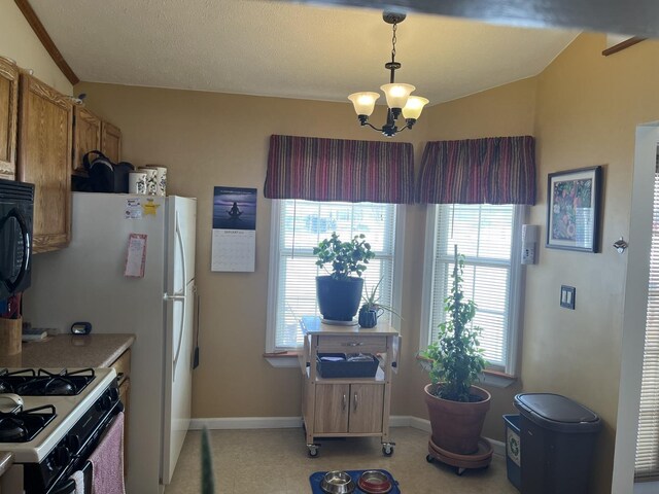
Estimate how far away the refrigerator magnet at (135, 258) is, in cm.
262.3
